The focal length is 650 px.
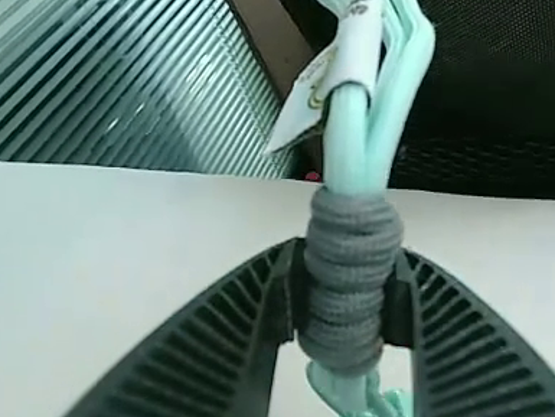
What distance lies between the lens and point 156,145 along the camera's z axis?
1.134 metres

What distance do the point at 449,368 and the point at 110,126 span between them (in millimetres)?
999

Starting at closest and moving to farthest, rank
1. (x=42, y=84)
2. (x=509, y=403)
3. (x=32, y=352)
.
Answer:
1. (x=509, y=403)
2. (x=32, y=352)
3. (x=42, y=84)

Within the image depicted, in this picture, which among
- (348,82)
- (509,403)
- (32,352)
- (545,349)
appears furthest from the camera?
(32,352)

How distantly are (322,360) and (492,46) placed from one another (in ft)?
1.587

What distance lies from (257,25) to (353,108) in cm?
114.9

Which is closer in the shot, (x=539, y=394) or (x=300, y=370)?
(x=539, y=394)

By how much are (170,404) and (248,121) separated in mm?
1271

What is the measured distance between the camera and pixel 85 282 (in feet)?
1.905

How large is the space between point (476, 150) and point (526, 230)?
227 mm

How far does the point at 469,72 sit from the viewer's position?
591 millimetres

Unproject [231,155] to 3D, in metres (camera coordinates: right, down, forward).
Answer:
(-0.091, -0.107, 1.313)

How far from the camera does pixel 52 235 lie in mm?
634

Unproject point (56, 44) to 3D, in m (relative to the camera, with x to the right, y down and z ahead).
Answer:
(-0.307, -0.232, 0.949)

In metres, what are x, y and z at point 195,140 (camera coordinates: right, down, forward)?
(-0.150, -0.125, 1.217)

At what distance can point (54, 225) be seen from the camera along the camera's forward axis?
2.112 ft

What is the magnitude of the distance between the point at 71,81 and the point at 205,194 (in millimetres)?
461

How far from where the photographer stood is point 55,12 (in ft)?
3.084

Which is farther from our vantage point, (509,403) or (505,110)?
(505,110)

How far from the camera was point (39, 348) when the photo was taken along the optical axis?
21.40 inches

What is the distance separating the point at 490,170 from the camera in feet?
2.244

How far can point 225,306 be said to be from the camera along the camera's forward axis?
4.58 inches

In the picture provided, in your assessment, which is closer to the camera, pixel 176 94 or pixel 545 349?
pixel 545 349
